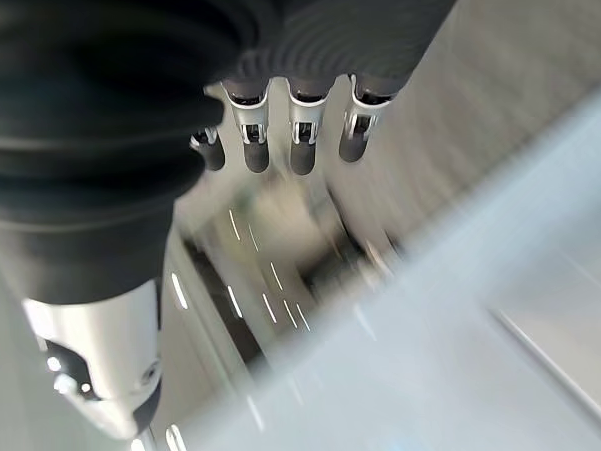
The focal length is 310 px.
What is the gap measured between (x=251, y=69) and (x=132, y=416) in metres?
0.096

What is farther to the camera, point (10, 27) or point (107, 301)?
point (107, 301)

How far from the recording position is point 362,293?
57.8 cm

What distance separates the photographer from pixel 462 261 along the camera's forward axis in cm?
54.0

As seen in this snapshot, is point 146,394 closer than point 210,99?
No

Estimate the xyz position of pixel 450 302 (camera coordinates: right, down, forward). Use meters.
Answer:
(0.242, 0.126, 0.528)

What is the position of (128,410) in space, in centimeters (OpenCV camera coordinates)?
(-4.7, 5.1, 8.1)

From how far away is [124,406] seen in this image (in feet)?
0.261

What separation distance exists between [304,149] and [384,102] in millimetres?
63

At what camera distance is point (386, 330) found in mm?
546

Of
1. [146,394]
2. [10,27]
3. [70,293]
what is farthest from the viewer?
[146,394]

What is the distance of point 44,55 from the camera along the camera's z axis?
0.138 ft

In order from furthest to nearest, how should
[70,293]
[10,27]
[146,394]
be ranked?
[146,394], [70,293], [10,27]

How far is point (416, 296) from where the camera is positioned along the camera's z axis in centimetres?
54.7

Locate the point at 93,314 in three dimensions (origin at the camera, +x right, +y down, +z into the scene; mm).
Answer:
(-44, 19, 64)

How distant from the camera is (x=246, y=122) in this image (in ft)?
0.498

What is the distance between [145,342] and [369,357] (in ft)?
1.737

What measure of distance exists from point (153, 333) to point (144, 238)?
32 mm

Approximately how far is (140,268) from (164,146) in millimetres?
27

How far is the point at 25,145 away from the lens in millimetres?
46

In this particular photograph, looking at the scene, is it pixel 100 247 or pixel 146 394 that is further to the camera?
pixel 146 394

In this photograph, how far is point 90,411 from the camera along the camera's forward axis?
7.9cm
